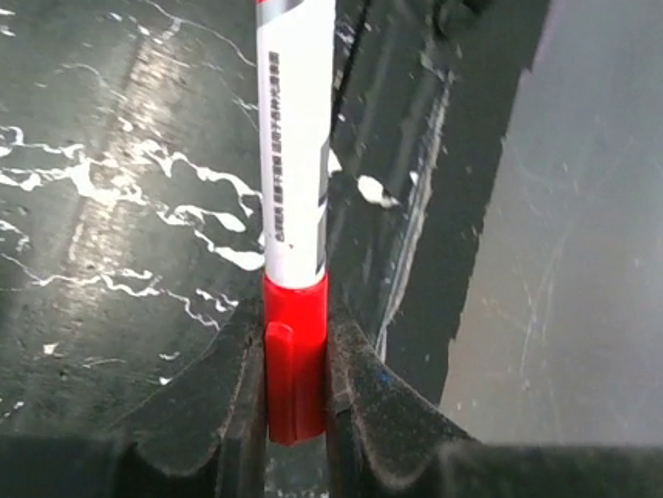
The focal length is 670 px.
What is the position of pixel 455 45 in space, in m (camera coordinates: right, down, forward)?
(0.073, -0.121, 0.396)

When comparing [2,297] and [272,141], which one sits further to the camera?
[2,297]

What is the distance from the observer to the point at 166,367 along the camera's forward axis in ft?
1.01

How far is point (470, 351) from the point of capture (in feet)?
1.35

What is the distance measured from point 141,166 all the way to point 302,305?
209 millimetres

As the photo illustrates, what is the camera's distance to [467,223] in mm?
406

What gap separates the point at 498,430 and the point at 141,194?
0.27m

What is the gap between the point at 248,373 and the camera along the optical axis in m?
0.10

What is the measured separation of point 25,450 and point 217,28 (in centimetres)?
30.6

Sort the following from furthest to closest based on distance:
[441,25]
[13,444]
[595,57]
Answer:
[595,57]
[441,25]
[13,444]

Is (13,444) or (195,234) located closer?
(13,444)

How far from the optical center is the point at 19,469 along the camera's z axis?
0.105 feet

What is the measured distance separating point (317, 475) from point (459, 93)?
232 millimetres

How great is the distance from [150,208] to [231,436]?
239 mm

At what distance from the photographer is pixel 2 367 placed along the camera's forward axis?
0.884 feet

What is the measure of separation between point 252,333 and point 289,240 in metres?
0.02

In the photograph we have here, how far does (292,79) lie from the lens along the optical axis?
0.09 m

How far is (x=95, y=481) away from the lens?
0.04 m

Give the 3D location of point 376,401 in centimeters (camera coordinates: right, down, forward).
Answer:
(0.6, 2.0, 8.8)

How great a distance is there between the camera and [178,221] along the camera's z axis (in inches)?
12.13

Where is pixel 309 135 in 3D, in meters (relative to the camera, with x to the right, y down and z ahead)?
(-0.003, -0.015, 0.090)

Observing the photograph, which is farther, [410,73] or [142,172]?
[410,73]

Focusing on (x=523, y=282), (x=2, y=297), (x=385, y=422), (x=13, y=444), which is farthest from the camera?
(x=523, y=282)
